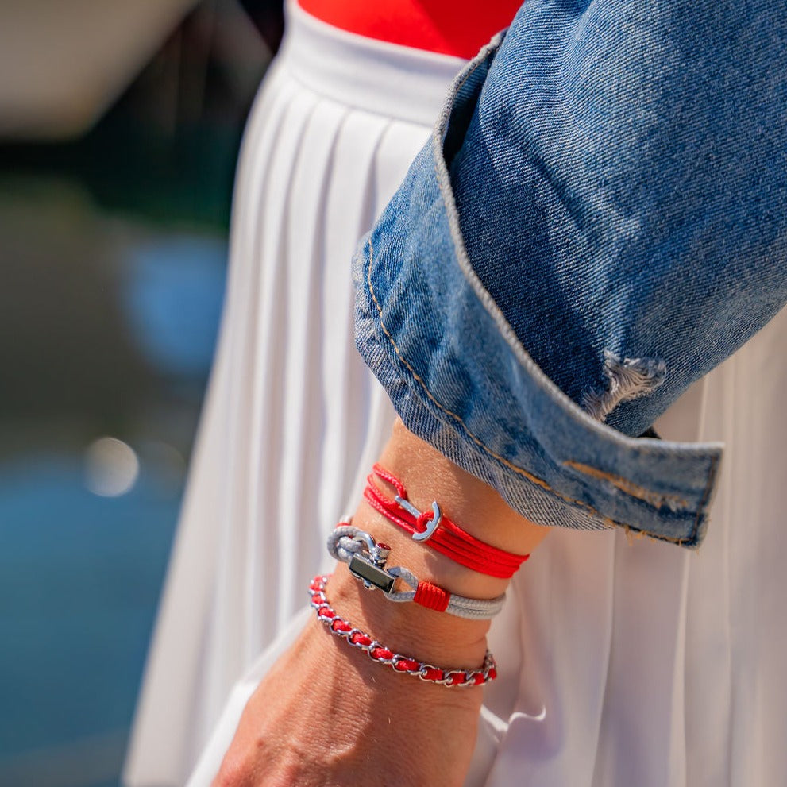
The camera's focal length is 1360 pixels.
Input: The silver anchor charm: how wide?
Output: 0.015 m
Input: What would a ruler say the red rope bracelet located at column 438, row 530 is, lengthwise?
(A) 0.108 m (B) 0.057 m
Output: (B)
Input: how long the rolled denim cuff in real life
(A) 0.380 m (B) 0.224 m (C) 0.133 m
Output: (C)
